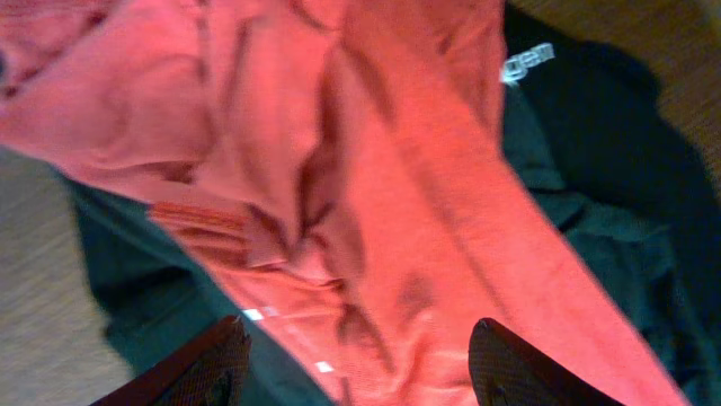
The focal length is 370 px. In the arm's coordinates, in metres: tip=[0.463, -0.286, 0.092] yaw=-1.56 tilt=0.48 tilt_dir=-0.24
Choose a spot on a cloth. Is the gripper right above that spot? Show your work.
Cloth: pixel (288, 118)
Where the gripper would land: (338, 288)
Error right in the image ≈ -0.020 m
Error up in the image ≈ 0.066 m
Image right, in the arm's axes = (cos(yaw), sin(yaw)) = (cos(-1.56), sin(-1.56)) = (0.011, -1.000)
Image up, in the arm's axes = (-sin(yaw), cos(yaw)) = (1.000, 0.011)
Move = error right × image right + error up × image up = -0.020 × (0.011, -1.000) + 0.066 × (1.000, 0.011) = (0.066, 0.021) m
New position = tip + move = (0.463, -0.286) + (0.066, 0.021) = (0.529, -0.265) m
Length of the move = √(0.066² + 0.021²) = 0.069 m
Lined up (within 0.02 m)? 0.069 ≥ 0.02, so no
